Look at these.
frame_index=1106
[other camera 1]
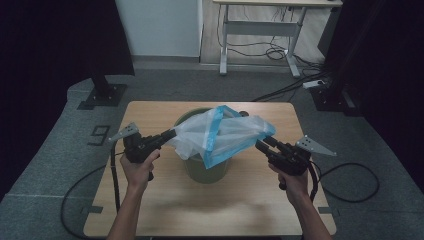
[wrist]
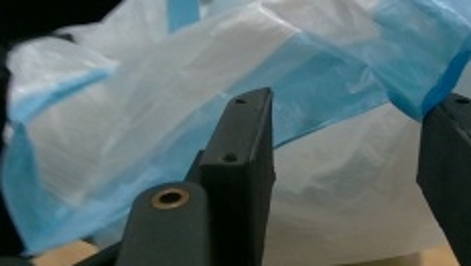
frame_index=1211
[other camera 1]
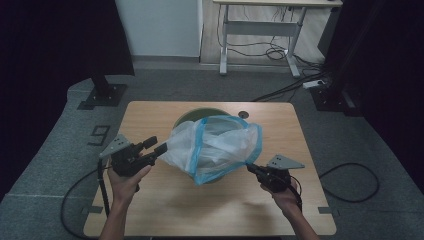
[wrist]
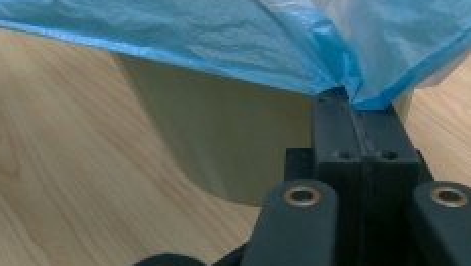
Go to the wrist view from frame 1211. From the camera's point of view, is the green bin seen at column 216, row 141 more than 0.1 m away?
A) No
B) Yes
B)
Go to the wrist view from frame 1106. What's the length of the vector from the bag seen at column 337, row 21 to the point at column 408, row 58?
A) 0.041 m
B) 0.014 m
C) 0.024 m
C)
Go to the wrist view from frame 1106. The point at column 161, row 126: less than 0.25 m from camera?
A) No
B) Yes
B)
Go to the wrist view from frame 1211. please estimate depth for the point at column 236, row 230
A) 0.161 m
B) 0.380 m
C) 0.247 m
C)
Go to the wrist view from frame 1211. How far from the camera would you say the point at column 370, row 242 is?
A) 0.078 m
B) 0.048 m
A)
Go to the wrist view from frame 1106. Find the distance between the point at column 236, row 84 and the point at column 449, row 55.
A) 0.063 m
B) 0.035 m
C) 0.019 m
A)
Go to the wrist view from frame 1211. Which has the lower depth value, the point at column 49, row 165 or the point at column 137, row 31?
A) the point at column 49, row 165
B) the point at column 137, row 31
B)
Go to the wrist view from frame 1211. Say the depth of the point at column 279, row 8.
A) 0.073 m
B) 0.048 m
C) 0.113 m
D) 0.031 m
C)
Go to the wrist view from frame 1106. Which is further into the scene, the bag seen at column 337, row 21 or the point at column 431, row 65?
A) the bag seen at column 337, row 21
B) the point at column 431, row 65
A)
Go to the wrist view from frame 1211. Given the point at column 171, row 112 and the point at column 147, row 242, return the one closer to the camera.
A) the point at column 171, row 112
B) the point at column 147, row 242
A)
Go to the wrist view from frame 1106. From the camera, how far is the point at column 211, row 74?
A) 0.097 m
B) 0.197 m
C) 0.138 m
C)
